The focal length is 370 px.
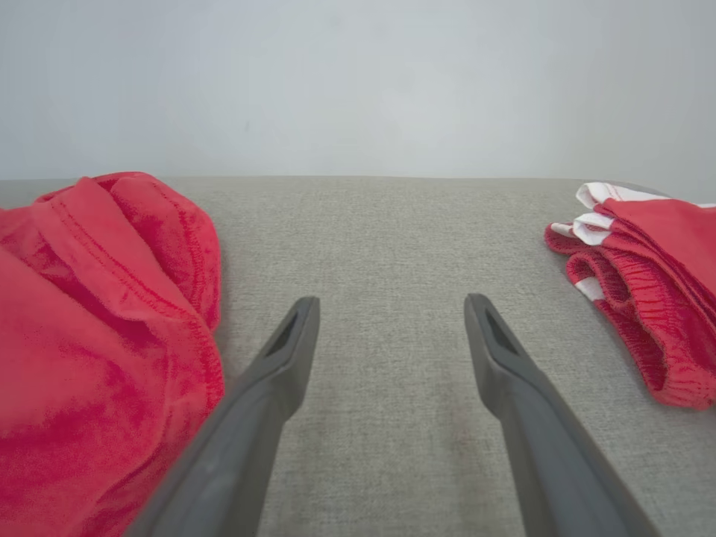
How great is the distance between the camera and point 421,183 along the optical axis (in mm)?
348

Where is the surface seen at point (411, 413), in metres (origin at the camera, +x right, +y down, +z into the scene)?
(0.022, 0.059, 0.143)

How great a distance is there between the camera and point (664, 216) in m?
0.181

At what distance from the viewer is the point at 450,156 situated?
507 mm

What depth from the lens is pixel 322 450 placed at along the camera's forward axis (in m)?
0.133

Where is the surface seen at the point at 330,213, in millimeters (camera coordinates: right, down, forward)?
(-20, -41, 283)

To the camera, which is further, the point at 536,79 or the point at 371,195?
the point at 536,79

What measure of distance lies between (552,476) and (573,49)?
53.9 cm

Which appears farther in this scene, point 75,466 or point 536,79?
point 536,79

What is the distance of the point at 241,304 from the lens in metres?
0.196

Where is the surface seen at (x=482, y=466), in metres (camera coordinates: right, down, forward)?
(0.046, 0.073, 0.125)

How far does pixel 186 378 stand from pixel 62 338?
53mm

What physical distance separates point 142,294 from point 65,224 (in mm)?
77

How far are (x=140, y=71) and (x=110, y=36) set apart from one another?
4.2 centimetres

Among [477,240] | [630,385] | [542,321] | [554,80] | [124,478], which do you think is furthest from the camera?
[554,80]

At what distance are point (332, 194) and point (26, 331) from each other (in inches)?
8.62

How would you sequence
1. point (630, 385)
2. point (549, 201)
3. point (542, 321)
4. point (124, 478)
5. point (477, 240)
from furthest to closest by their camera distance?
point (549, 201), point (477, 240), point (542, 321), point (630, 385), point (124, 478)

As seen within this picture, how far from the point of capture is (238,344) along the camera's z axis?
17.3 centimetres

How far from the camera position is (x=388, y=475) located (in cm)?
12.4

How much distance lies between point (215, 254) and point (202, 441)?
16.0 centimetres

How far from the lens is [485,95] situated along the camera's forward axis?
465mm

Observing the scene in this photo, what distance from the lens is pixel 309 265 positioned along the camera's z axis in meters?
0.223

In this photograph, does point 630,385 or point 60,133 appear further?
point 60,133
